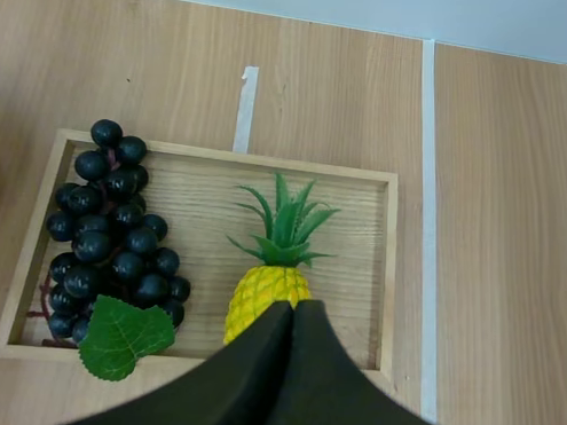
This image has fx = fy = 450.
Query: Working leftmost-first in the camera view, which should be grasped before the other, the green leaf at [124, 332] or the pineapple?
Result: the green leaf
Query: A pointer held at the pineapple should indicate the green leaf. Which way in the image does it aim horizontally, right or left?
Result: left
